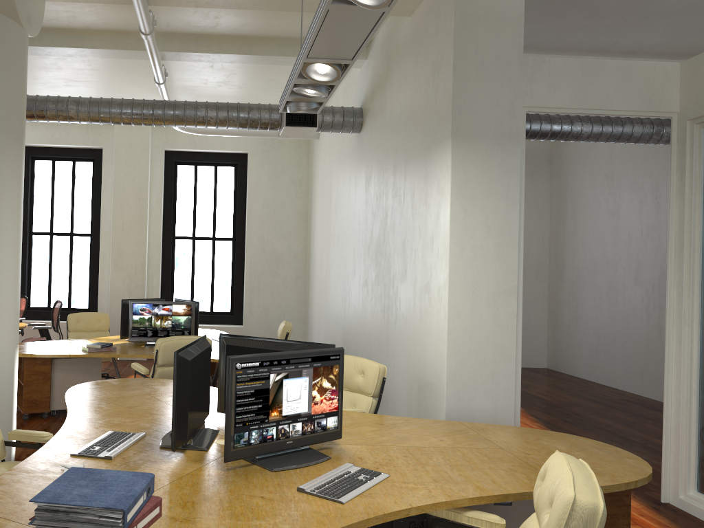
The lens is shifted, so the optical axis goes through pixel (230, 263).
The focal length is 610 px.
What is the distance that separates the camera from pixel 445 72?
15.9ft

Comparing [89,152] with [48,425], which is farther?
[89,152]

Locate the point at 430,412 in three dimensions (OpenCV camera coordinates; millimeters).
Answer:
(1623, 1205, 4934)

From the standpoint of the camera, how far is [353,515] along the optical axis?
7.95 feet

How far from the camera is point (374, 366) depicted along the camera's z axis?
481 cm

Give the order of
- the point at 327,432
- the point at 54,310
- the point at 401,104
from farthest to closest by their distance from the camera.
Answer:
the point at 54,310, the point at 401,104, the point at 327,432

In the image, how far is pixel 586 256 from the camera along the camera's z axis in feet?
34.6

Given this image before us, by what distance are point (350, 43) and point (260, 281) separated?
8.52 meters

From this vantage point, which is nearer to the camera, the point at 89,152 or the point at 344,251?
the point at 344,251

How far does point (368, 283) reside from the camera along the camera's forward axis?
6974mm

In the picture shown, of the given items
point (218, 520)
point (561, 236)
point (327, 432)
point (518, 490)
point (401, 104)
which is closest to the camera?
point (218, 520)

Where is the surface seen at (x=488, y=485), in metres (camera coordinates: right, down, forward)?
(1.20, 1.03, 2.83)

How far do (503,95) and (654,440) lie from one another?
4.47 metres

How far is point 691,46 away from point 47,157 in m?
10.00

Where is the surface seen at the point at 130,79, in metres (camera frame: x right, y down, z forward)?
(-1.46, -2.69, 8.88)

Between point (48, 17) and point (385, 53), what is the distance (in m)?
3.71

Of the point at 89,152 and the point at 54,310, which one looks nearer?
the point at 54,310

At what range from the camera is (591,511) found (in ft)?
6.47

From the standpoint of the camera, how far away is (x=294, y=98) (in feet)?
13.6

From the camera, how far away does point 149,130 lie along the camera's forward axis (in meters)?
11.3

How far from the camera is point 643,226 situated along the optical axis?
918 centimetres

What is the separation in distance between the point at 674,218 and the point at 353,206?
12.0 ft

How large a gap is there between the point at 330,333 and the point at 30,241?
6.12 metres
